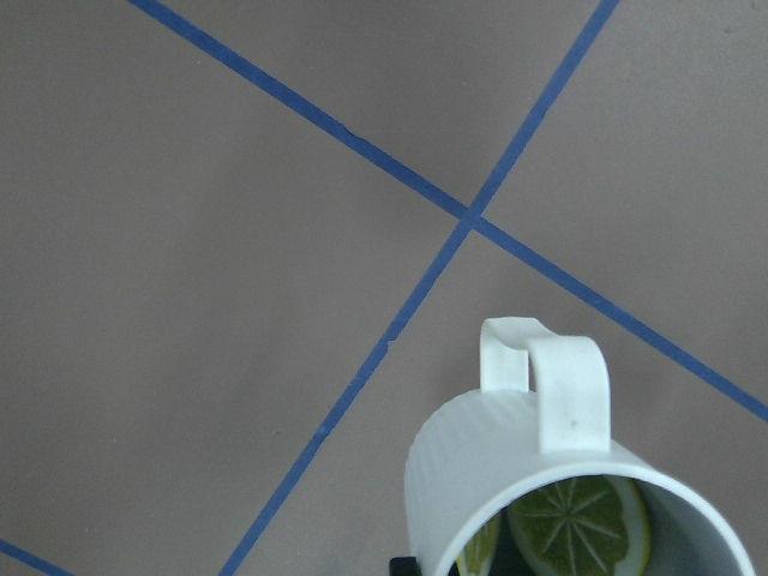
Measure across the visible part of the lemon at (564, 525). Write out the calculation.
True size ≈ 4.2 cm
Edges: (509, 525), (649, 525)
Size in the image = 649 - 509 = 140 px
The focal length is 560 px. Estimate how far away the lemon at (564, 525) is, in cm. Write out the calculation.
Distance from the camera = focal length · true size / size in the image = 560 · 4.2 / 140 = 16.8 cm
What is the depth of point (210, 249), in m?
0.372
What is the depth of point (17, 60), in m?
0.342
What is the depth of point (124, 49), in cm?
34.3
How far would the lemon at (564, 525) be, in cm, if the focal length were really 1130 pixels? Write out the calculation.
Distance from the camera = focal length · true size / size in the image = 1130 · 4.2 / 140 = 33.9 cm
